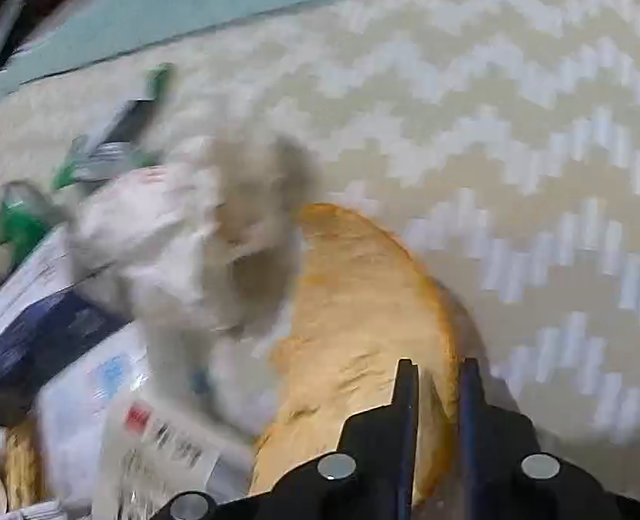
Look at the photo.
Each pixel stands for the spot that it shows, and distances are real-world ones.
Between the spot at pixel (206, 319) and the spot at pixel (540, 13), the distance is 0.171 m.
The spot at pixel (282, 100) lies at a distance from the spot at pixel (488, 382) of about 0.148 m.
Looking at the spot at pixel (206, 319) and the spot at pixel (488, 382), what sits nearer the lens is the spot at pixel (488, 382).
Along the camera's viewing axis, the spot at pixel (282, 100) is 0.206 m out.
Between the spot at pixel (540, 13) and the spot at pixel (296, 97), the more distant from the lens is the spot at pixel (296, 97).
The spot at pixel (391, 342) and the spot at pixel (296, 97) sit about 0.123 m from each other.
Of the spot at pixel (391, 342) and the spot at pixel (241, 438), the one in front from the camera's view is the spot at pixel (391, 342).
